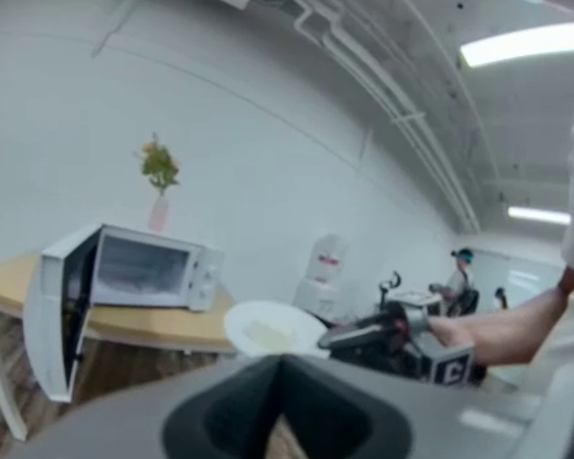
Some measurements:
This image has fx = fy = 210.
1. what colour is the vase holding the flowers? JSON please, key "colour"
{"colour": "pink"}
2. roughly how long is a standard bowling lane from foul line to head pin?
60 feet, about 18 m
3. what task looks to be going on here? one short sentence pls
A plate is being held by a gripper near an open microwave, probably to be put in or just taken out.
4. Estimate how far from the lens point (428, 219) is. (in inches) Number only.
126.7
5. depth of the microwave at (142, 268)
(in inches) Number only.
28.9
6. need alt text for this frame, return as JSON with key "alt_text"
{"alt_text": "Wide-angle wrist camera view of a white-walled room with kitchen appliances on a wooden table, a hand-held gripper holding a dish, and a person in the background"}
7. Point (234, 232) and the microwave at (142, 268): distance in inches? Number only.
33.3
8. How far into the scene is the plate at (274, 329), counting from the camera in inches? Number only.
10.3
